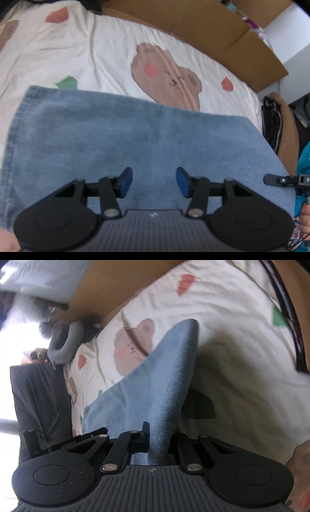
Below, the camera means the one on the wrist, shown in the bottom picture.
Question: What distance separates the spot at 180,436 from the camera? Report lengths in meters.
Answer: 0.094

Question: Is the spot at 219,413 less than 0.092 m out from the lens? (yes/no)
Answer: No.

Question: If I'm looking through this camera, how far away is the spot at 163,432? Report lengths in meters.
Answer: 0.094

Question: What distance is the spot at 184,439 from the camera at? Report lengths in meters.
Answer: 0.088

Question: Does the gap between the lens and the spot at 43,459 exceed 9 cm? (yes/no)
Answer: No.

